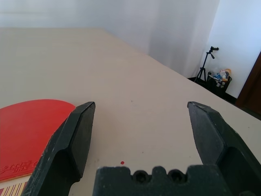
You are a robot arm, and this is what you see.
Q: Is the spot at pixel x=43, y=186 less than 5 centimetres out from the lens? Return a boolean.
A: False
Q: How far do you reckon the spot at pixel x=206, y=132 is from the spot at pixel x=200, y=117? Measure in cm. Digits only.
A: 1.2
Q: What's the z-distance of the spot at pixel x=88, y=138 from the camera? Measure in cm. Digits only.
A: 10.5
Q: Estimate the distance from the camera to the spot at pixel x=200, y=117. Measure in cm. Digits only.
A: 10.0
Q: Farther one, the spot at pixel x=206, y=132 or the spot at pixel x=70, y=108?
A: spot at pixel x=70, y=108
